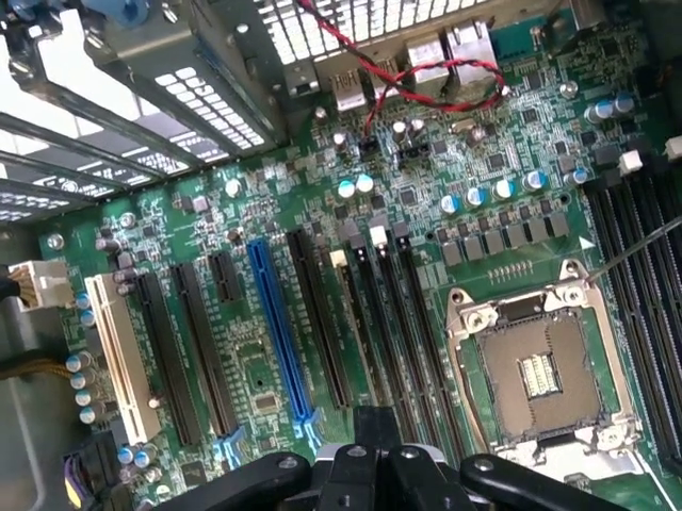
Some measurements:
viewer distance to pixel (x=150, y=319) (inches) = 8.2
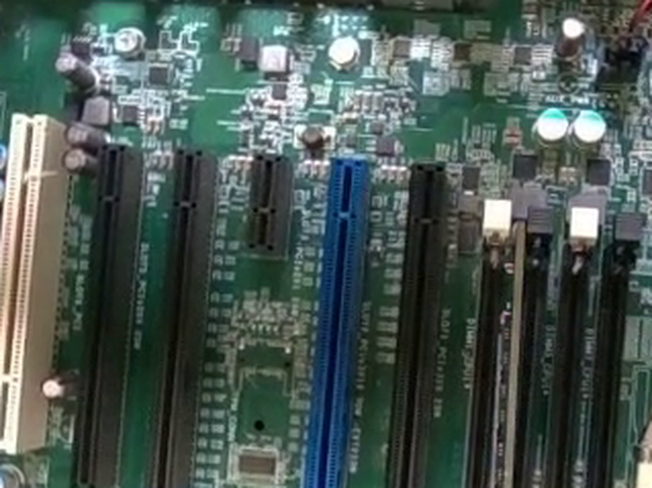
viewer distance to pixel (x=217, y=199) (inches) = 8.7
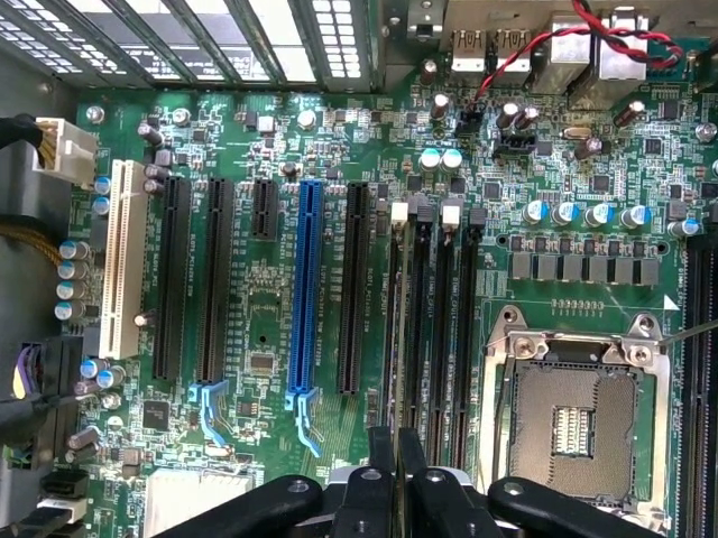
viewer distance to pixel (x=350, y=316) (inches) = 7.5
